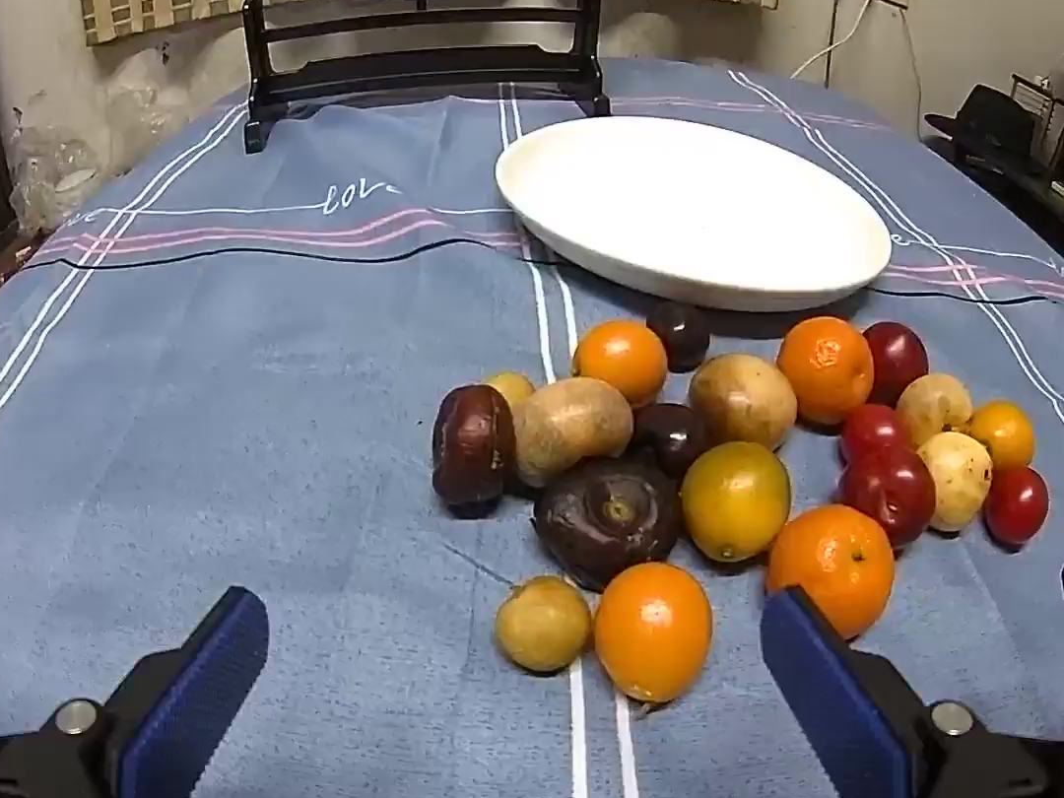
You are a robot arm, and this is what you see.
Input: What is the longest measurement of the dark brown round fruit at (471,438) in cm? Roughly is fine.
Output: 4 cm.
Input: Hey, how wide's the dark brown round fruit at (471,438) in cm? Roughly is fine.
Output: 3 cm.
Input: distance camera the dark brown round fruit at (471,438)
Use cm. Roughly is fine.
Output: 19 cm.
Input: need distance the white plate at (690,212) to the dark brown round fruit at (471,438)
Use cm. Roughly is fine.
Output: 27 cm.
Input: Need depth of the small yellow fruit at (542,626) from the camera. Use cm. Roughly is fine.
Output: 16 cm.
